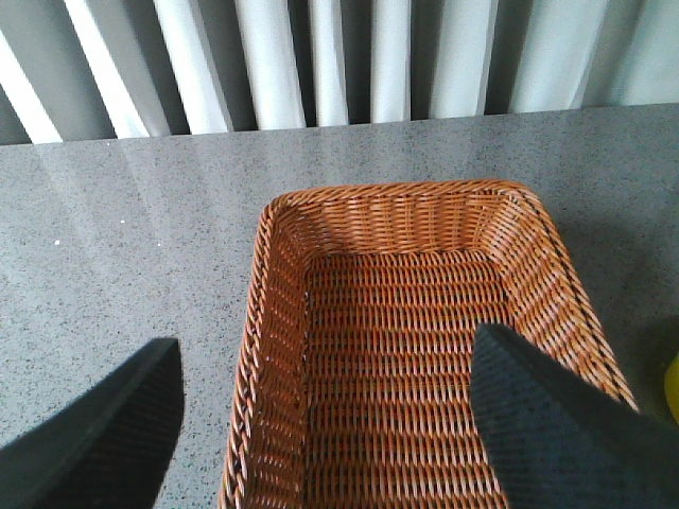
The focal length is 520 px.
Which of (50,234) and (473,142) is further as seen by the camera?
(473,142)

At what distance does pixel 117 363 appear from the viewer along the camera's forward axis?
434mm

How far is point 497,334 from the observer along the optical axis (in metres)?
0.103

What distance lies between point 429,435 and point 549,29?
0.477 metres

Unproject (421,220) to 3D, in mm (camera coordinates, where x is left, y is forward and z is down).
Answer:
(-75, 477, -10)

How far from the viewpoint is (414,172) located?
0.596 meters

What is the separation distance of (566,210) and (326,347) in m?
0.293

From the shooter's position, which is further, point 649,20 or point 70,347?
point 649,20

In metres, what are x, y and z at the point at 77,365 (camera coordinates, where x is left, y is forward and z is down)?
(0.217, 0.435, 0.111)

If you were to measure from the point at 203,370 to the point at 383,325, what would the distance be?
0.151 metres

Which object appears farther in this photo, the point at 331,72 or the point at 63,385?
the point at 331,72

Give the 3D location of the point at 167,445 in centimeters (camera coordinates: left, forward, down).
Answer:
(3.2, 9.7, 4.0)

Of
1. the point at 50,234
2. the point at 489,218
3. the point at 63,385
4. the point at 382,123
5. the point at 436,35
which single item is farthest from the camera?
the point at 382,123

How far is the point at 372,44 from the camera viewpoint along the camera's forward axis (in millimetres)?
608

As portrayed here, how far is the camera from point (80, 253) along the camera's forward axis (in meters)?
0.530

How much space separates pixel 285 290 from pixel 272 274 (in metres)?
0.022

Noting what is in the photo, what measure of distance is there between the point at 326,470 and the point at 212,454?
86 millimetres

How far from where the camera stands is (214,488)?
0.359 m

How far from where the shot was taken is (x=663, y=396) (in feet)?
1.264

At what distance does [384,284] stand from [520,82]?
0.358 meters

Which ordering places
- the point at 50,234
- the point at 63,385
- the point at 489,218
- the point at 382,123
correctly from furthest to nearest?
the point at 382,123 → the point at 50,234 → the point at 489,218 → the point at 63,385

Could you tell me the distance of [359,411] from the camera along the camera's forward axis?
0.379 metres

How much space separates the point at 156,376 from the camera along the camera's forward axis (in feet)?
0.303
